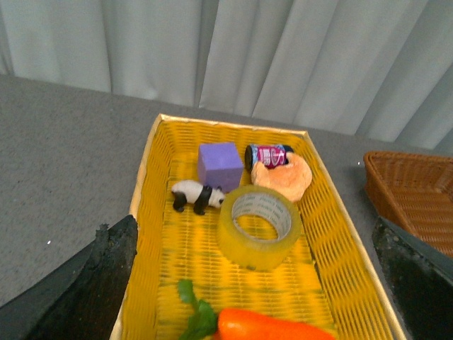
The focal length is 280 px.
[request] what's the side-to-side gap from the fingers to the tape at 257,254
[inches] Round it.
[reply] 1 inch right
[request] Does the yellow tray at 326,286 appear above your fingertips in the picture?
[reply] no
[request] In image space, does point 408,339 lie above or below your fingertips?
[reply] below
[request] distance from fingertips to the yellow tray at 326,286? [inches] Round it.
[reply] approximately 13 inches
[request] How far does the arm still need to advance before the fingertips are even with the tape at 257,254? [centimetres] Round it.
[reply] approximately 17 centimetres
